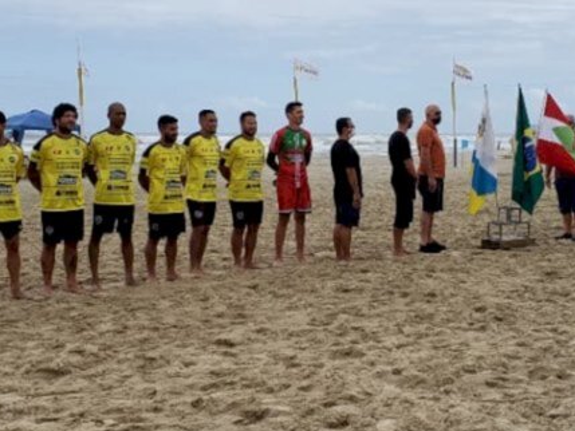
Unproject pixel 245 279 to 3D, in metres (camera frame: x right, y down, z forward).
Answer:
(-0.38, 0.59, 9.97)

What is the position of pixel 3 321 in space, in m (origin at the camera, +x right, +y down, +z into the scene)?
(-2.08, 0.78, 8.06)

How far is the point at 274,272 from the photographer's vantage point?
34.2ft

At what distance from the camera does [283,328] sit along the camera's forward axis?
24.2ft

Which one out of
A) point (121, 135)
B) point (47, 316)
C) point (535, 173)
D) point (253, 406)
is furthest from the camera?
point (535, 173)

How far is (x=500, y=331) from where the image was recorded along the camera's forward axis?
712 centimetres

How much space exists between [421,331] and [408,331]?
91 mm

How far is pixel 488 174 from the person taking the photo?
40.8 feet

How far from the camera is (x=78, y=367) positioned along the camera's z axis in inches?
253

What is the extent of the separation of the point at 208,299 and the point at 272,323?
1.32m

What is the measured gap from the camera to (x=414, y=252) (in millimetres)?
11895

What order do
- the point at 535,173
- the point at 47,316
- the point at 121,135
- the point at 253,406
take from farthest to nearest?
the point at 535,173, the point at 121,135, the point at 47,316, the point at 253,406

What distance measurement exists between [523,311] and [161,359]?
2.80m

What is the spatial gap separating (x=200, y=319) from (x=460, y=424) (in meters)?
3.20

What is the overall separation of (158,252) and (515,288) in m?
5.00

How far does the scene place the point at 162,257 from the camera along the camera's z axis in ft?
40.1

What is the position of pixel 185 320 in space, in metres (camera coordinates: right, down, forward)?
(-0.73, 0.76, 7.82)

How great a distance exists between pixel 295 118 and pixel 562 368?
17.1 feet

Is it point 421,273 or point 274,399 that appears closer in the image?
point 274,399

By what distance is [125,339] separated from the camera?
23.7ft

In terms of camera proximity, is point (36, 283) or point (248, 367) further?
point (36, 283)

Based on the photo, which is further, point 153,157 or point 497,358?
point 153,157

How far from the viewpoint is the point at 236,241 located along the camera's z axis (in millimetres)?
10693
